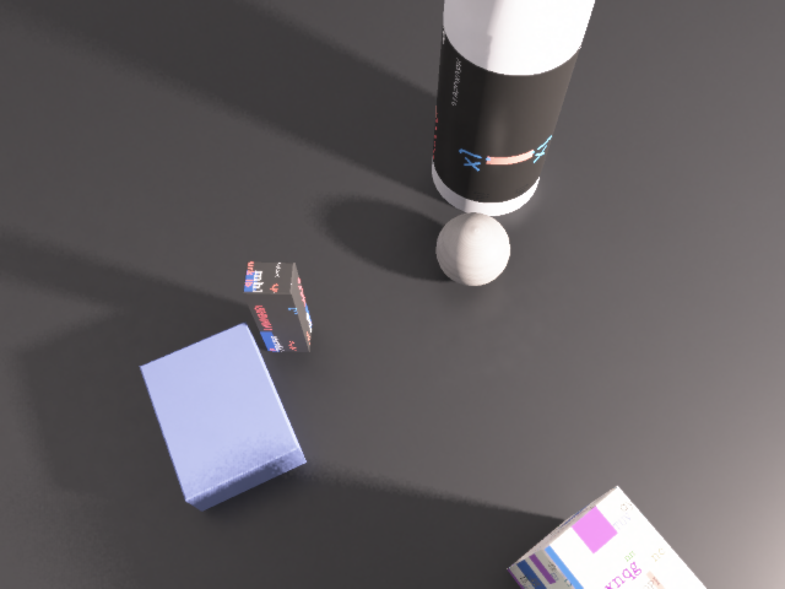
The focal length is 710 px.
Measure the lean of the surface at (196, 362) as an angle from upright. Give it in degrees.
approximately 90°
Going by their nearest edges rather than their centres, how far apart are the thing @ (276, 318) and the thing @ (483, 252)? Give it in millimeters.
approximately 80mm
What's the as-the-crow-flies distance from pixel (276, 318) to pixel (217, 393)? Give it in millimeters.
approximately 49mm
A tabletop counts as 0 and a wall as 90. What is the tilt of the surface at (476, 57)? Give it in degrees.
approximately 90°
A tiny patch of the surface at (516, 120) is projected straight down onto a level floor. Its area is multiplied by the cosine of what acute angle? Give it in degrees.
approximately 90°
